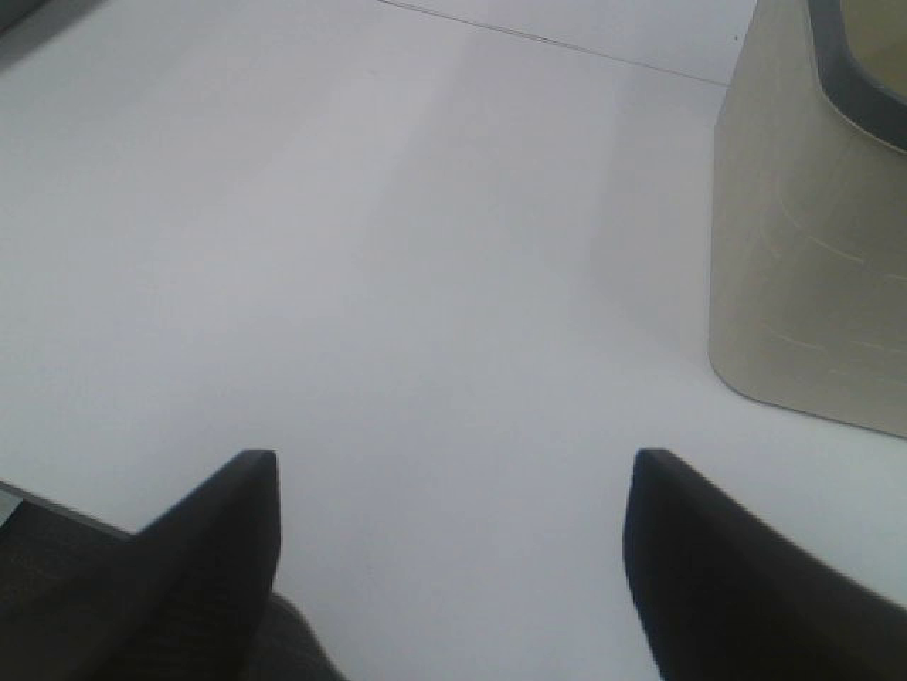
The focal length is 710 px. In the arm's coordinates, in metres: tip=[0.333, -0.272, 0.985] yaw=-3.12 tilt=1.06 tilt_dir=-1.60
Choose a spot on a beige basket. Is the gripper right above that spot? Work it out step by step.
Beige basket: at (792, 270)
Where the gripper would land: below the image
Offset right in the image ~ 0.187 m
Offset up in the image ~ 0.189 m
Image right, in the arm's axes = (cos(yaw), sin(yaw)) = (cos(-3.12), sin(-3.12)) = (-1.000, -0.022)
Image up, in the arm's axes = (-sin(yaw), cos(yaw)) = (0.022, -1.000)
Move = offset right * image right + offset up * image up = 0.187 * (-1.000, -0.022) + 0.189 * (0.022, -1.000) = (-0.183, -0.193) m
Goal = tip + move = (0.333, -0.272) + (-0.183, -0.193) = (0.150, -0.465) m
Distance to move = sqrt((-0.183)**2 + (-0.193)**2) = 0.266 m
Lined up (within 0.02 m)? 0.266 >= 0.02, so no
